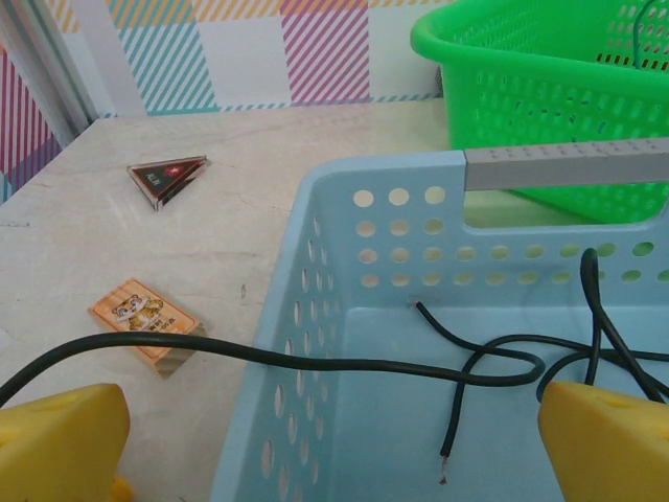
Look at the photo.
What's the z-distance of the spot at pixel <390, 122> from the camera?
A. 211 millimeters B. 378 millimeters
B
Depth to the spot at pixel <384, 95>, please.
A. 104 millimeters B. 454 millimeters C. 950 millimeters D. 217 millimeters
B
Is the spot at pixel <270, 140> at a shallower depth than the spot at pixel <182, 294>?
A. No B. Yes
A
